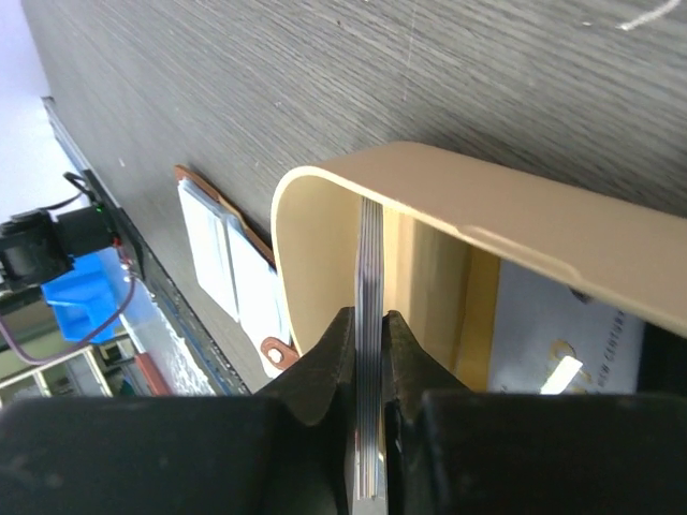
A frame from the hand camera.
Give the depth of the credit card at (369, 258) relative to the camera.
Around 4.8 inches.

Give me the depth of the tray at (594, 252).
Around 3.1 inches.

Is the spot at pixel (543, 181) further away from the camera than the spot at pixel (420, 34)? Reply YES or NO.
NO.

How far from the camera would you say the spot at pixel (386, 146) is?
Around 5.5 inches.

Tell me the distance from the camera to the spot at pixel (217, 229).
Around 12.1 inches.

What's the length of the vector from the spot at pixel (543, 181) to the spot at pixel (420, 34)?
Around 2.4 inches.

